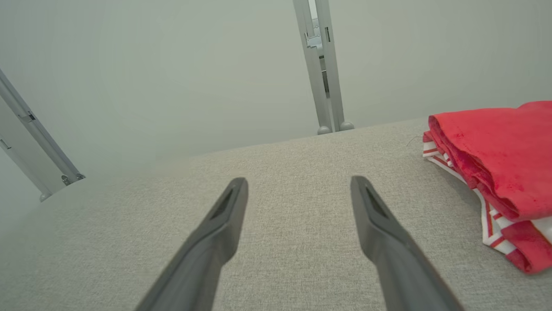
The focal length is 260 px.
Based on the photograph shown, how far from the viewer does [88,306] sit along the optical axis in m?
0.266

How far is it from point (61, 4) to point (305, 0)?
2.199 ft

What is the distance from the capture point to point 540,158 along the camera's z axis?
0.191 m

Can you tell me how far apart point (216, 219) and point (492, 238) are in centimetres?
22.9

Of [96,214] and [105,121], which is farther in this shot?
[105,121]

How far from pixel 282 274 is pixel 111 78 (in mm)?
846

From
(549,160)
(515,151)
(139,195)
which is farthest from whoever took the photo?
(139,195)

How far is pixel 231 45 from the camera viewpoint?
703 mm

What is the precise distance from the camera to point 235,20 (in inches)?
26.33

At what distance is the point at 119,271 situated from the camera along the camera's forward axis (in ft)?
0.966

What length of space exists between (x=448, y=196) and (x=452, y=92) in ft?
1.790

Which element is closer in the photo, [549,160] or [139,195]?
[549,160]

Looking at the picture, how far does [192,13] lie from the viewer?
67.6cm

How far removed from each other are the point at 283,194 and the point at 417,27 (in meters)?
0.556

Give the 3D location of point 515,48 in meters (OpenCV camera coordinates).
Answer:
(0.576, -0.259, 0.579)

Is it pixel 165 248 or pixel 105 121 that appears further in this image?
pixel 105 121

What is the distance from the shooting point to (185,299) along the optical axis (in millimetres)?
61

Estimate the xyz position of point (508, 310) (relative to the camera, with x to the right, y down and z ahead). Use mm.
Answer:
(161, 107, 161)

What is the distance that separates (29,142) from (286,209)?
112.3 centimetres

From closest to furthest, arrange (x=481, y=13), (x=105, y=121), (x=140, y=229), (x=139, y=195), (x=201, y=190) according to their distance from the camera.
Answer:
(x=140, y=229) → (x=201, y=190) → (x=139, y=195) → (x=481, y=13) → (x=105, y=121)

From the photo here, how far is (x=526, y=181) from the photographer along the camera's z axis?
0.178 m

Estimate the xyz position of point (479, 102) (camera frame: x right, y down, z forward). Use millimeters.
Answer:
(547, -143, 658)

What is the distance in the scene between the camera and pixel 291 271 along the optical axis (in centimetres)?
23.1
